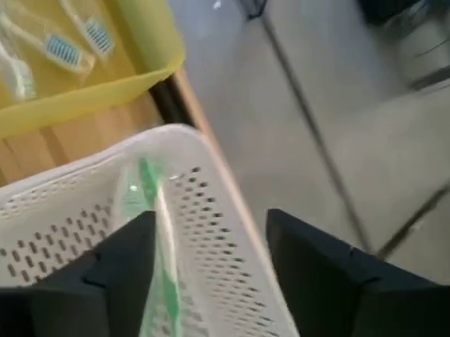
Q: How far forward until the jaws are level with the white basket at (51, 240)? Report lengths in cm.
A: 8.2 cm
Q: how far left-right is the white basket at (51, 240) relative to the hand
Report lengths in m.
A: 0.105 m to the left
